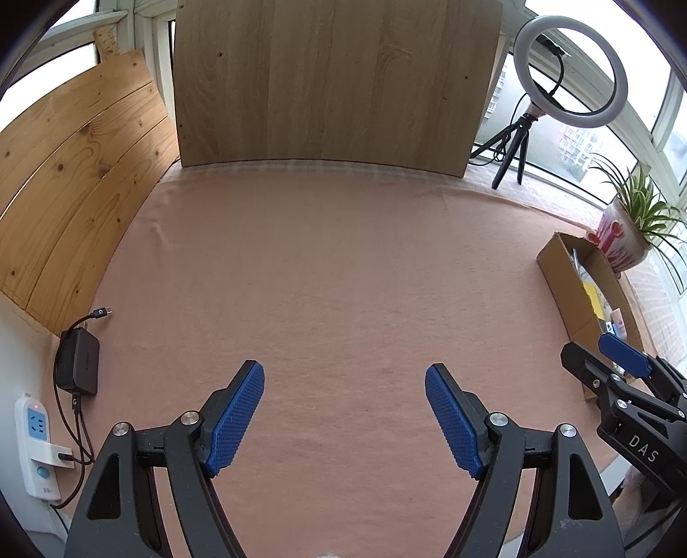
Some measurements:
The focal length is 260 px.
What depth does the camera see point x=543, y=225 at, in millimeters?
426 mm.
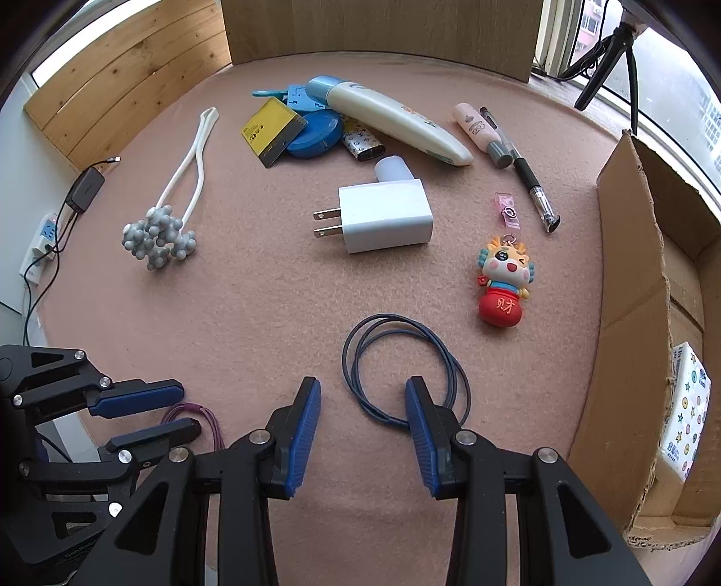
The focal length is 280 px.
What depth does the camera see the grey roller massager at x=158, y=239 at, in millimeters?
143 mm.
